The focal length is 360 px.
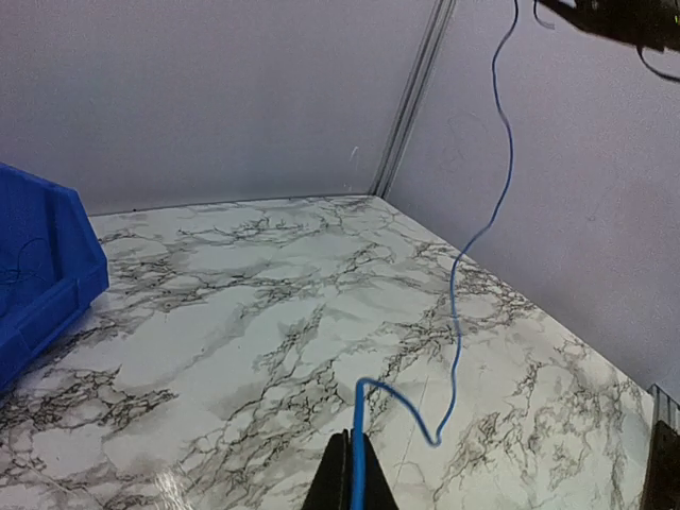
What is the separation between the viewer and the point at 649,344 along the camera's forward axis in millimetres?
458

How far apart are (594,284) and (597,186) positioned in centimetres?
17.1

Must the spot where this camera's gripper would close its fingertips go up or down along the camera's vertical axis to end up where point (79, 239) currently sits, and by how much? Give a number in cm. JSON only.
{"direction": "up", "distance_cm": 7.3}

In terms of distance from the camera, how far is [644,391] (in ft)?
1.38

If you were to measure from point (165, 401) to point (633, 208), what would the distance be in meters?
0.69

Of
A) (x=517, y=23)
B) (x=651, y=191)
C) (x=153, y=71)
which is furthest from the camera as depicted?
(x=517, y=23)

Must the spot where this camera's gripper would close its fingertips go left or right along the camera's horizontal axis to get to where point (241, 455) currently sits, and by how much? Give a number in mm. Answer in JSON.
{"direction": "left", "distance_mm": 77}

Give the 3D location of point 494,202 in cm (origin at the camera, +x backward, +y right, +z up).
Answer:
(-65.4, 28.9, 11.7)

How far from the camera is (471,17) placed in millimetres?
598

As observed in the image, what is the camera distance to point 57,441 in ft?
0.57

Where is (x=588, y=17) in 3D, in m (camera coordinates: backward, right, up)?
(-0.188, 0.186, 0.188)

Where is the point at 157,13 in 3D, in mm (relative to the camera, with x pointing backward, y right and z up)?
(-343, -245, 323)

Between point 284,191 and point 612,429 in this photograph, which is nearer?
point 612,429

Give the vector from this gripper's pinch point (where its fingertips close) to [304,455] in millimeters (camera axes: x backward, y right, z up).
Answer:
(-149, -33, -91)

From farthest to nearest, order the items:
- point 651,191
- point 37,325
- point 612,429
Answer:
point 651,191 > point 612,429 > point 37,325

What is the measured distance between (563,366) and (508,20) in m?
0.63

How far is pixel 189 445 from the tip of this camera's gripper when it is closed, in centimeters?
18.6

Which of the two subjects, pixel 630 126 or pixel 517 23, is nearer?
pixel 630 126

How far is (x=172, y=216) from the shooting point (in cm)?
47.3

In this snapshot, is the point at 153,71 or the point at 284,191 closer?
the point at 153,71

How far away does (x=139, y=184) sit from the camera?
46.9 cm

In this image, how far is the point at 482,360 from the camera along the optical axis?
0.40 metres

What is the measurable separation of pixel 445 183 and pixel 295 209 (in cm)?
32.9

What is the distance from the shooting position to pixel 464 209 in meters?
0.70

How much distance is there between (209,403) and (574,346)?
52.3 centimetres

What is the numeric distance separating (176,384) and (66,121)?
1.215 feet

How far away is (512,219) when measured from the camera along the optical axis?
2.072 feet
